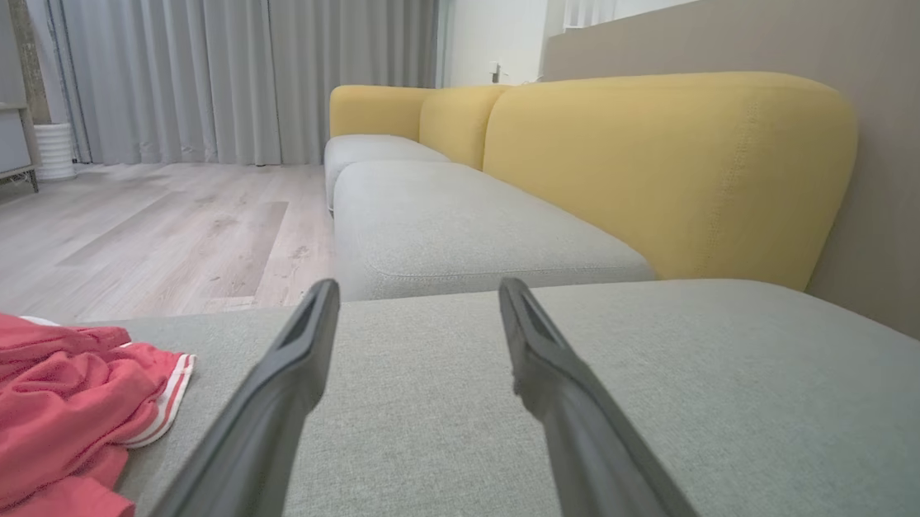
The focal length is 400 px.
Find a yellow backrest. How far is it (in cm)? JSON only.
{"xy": [697, 161], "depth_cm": 70.5}
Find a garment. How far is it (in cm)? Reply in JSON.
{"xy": [25, 400], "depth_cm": 19.1}
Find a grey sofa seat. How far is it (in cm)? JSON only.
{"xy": [440, 229], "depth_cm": 75.6}
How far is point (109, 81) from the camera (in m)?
2.98
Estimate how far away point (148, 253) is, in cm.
150.0
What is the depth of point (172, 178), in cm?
274.0
